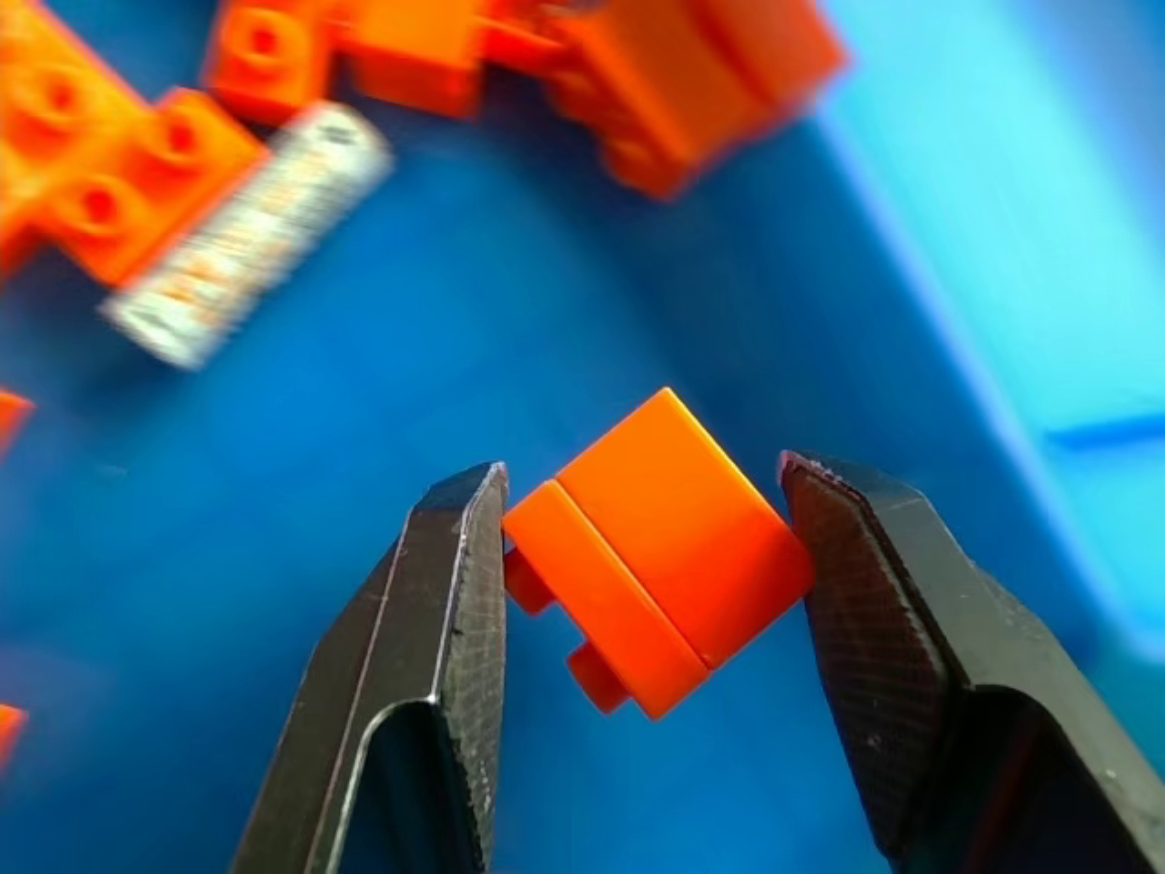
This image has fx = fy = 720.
the orange brick at (688, 527) long side (metres):
0.032
the orange brick at (688, 527) breadth (metres):
0.019
